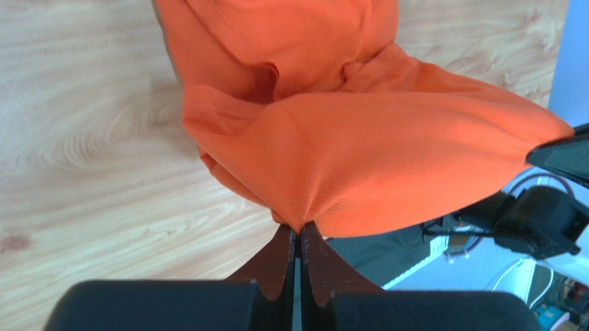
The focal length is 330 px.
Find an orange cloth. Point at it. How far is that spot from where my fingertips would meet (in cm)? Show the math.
Where the fingertips would meet: pixel (298, 218), depth ≈ 14.9 cm
Orange cloth: pixel (448, 130), depth ≈ 18.9 cm
Forward = object depth - fingertip depth = 18.9 - 14.9 = 4.0 cm
Right of the fingertips ≈ 8.6 cm
Down from the fingertips ≈ -4.5 cm
Straight-line distance = sqrt(forward^2 + right^2 + down^2) = sqrt(4.0^2 + 8.6^2 + (-4.5)^2) = 10.5 cm
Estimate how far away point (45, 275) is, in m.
0.239
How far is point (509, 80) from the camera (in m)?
0.496
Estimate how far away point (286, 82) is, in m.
0.277
